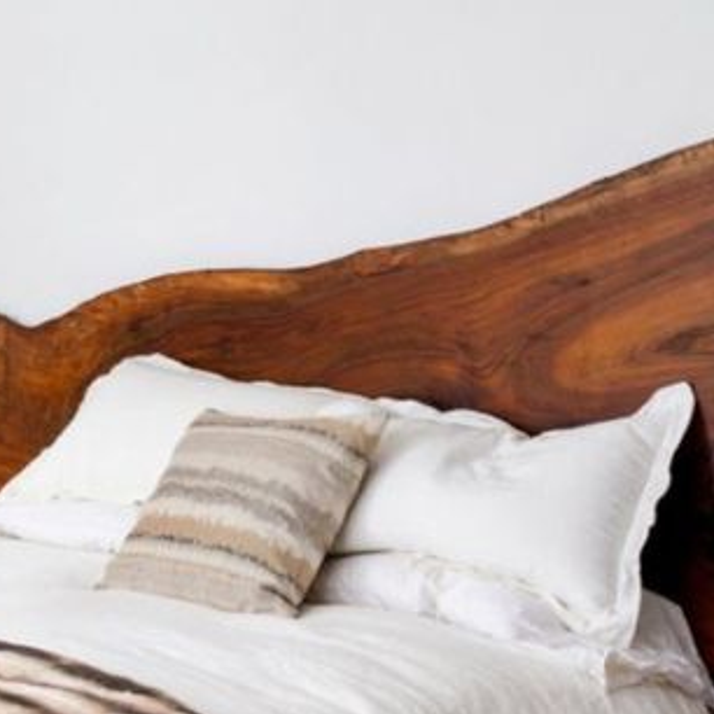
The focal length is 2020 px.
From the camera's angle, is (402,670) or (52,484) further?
(52,484)

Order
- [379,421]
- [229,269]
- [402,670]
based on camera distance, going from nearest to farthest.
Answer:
[402,670]
[379,421]
[229,269]

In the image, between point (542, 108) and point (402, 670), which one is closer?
point (402, 670)

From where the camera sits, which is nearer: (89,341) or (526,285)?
(526,285)

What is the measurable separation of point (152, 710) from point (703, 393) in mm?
1367

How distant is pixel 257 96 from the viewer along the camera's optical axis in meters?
4.54

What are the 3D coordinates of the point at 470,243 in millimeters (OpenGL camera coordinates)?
(223, 223, -3991)

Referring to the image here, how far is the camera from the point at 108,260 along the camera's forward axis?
4912 mm

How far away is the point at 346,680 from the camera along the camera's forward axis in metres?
3.02

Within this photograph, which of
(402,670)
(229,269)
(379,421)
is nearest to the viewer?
(402,670)

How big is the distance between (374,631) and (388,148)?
1.29 meters

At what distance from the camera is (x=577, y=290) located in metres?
3.79

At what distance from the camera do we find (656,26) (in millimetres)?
3740

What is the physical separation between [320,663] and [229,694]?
8.8 inches

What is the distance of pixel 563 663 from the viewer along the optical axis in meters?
3.23

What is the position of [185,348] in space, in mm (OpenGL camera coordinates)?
(-391, 18, -4582)

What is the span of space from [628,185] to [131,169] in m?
1.55

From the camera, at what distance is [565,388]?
3.80 m

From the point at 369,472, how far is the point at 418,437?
12 centimetres

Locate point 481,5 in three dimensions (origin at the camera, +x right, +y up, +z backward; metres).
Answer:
(0.25, 0.70, -4.05)

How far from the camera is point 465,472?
361cm

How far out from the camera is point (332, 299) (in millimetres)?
4260

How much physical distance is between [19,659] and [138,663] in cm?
21
